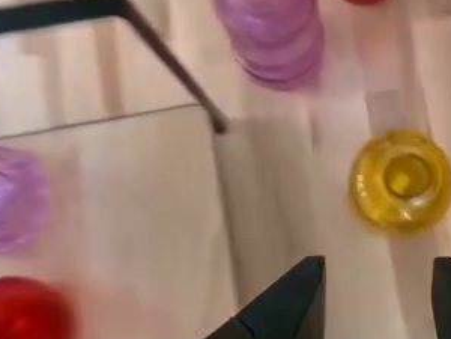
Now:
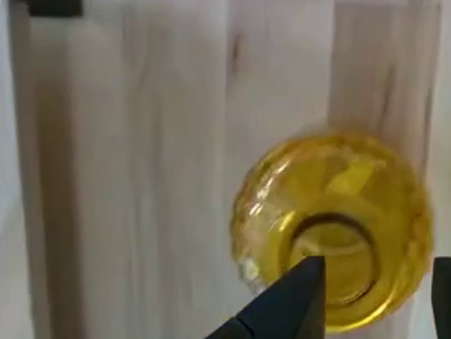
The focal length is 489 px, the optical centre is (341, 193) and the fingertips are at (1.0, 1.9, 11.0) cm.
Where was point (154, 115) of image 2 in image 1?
[273, 177]
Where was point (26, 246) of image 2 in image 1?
[228, 248]
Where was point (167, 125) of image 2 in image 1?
[282, 181]
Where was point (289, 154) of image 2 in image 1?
[366, 153]
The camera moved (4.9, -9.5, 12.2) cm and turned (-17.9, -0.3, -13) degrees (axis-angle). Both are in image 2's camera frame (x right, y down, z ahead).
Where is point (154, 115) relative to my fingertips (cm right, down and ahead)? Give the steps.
In image 1: (273, 177)
Lens distortion: small
With the camera's turn undone = (273, 177) rotated by (17.9, 0.3, 13) degrees = (295, 2)
Parallax in x = 295 - 154 = 141 px
Pixels from centre = 295 - 341 = -46 px
Depth = (focal length * move right - pixels from centre * move ahead) / parallax = (489 * 4.9 - (-46) * 12.2) / 141 = (2396.1 - (-561.2)) / 141 = 2957.3 / 141 = 21.0 cm
Right of the camera = (x - centre x) * depth / focal length = (154 - 341) * 21.0 / 489 = -8.0 cm
Down from the camera = (y - centre y) * depth / focal length = (115 - 193) * 21.0 / 489 = -3.3 cm
Offset = (right, down, depth) - fingertips = (-8.0, -3.3, 21.0) - (1.0, 1.9, 11.0) = (-9.0, -5.2, 10.0) cm
Would the fingertips close on that exact spot? no
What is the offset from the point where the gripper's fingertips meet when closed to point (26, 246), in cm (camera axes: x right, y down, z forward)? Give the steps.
In image 1: (228, 248)
Lens distortion: small
With the camera's turn undone = (228, 248) rotated by (17.9, 0.3, 13) degrees = (236, 68)
Parallax in x = 236 - 26 = 210 px
Pixels from centre = 236 - 341 = -105 px
Depth = (focal length * move right - pixels from centre * move ahead) / parallax = (489 * 4.9 - (-105) * 12.2) / 210 = (2396.1 - (-1281)) / 210 = 3677.1 / 210 = 17.5 cm
Right of the camera = (x - centre x) * depth / focal length = (26 - 341) * 17.5 / 489 = -11.3 cm
Down from the camera = (y - centre y) * depth / focal length = (246 - 193) * 17.5 / 489 = 1.9 cm
Offset = (right, down, depth) - fingertips = (-11.3, 1.9, 17.5) - (1.0, 1.9, 11.0) = (-12.3, 0.0, 6.5) cm
Would the fingertips close on that exact spot? no
